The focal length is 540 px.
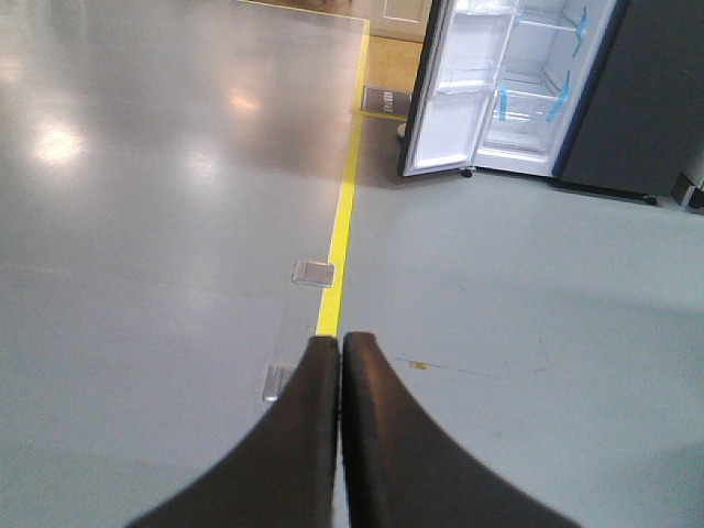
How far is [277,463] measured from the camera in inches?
2.77

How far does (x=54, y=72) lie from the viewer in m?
2.86

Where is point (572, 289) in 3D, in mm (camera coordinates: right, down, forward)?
(741, 157, 1738)

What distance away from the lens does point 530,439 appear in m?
1.23

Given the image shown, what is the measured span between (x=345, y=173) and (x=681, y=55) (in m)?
1.34

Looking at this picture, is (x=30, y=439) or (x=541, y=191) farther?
(x=541, y=191)

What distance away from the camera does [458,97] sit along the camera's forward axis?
2.09 meters

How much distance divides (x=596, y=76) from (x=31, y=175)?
85.05 inches

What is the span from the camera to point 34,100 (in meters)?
2.52

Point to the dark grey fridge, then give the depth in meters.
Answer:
(649, 98), 2.147 meters

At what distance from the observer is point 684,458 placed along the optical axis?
1.23m

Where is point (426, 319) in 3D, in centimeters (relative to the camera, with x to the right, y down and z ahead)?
(24.4, 22.3, 153.2)

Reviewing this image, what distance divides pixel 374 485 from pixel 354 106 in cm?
302.0

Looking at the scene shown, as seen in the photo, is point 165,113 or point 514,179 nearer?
point 514,179

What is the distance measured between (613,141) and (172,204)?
1.77 m

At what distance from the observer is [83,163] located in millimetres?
2074

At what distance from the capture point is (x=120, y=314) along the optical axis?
1.41 metres

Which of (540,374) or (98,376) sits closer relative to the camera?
(98,376)
